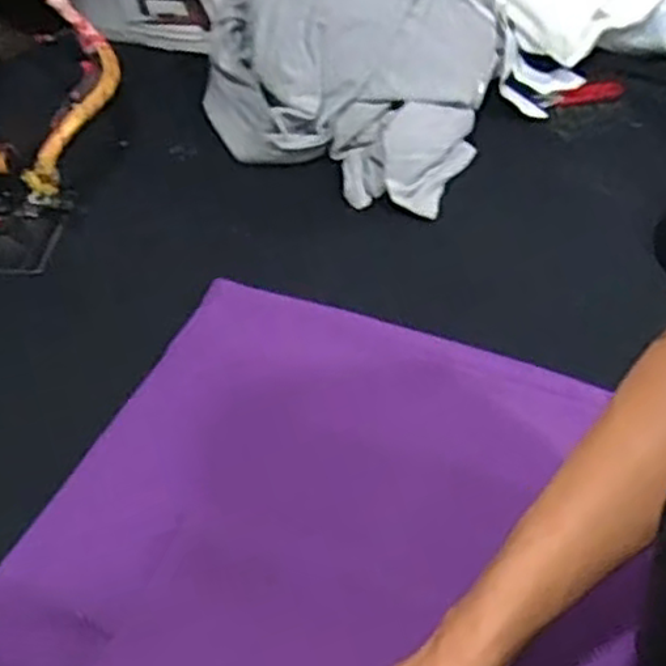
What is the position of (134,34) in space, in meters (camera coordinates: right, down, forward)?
(-0.253, -0.378, 1.132)

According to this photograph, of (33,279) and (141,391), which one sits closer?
(141,391)

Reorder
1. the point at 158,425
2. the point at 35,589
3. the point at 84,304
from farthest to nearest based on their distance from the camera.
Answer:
1. the point at 84,304
2. the point at 158,425
3. the point at 35,589

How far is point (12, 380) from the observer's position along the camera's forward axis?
913 mm

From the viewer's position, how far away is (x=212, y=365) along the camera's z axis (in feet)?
2.566

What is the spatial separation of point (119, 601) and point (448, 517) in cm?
26.8

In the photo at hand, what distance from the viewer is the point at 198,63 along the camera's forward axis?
1.112m

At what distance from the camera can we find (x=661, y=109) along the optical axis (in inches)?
38.78

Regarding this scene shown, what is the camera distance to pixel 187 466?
717 millimetres

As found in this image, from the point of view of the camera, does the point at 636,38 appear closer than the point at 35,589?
No

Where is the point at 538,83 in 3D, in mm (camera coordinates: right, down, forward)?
(248, -298, 1049)

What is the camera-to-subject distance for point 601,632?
2.037 feet

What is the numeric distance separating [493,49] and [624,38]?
0.153 m

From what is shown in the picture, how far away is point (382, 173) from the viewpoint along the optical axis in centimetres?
92.6

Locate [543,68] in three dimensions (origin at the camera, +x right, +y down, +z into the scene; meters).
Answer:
(0.255, -0.316, 1.052)

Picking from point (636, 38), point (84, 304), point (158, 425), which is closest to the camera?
point (158, 425)

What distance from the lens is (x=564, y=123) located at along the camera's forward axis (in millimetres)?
999

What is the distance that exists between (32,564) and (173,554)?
113mm

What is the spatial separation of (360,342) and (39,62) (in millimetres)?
611

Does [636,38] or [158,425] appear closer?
[158,425]

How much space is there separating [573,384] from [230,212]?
1.350ft

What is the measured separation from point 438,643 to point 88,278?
1.917 feet

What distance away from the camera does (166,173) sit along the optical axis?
99.0 centimetres
